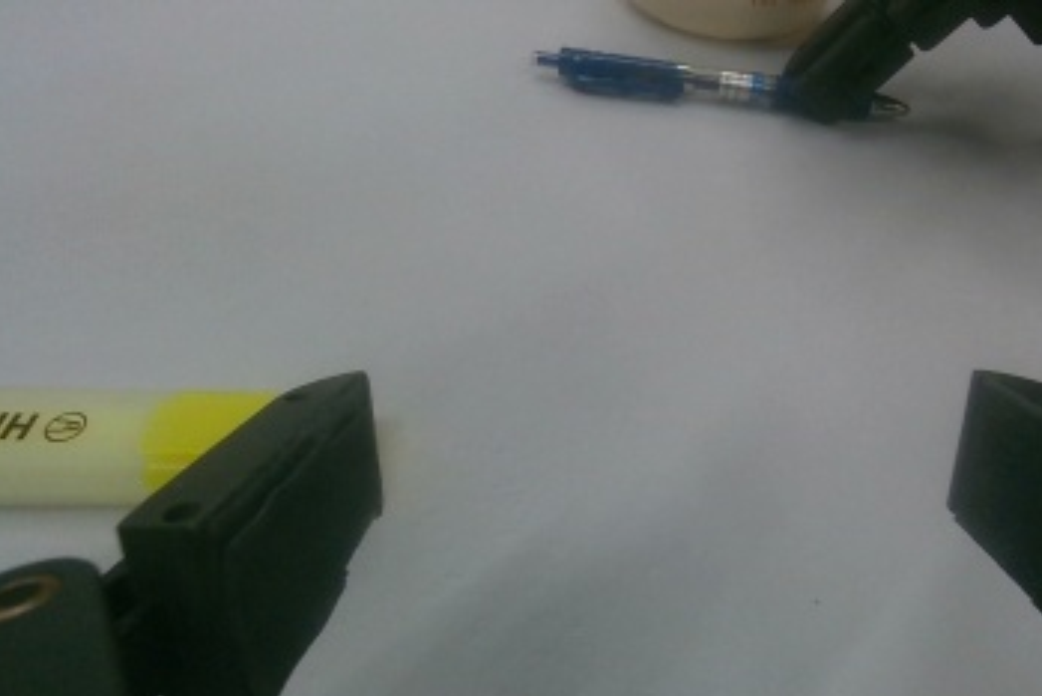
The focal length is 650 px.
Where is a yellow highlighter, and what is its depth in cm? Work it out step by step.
Position in the image: (67, 446)
Edge pixels: (120, 392), (120, 503)
Size in pixels = 503 − 392 = 111 px
True size ≈ 2.3 cm
Depth = focal length × true size ÷ size in pixels = 650 × 2.3 ÷ 111 = 13.5 cm
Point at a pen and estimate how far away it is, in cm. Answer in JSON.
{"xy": [619, 76], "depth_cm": 25.1}
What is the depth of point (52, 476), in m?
0.126
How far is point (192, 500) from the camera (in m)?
0.062
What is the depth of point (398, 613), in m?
0.123
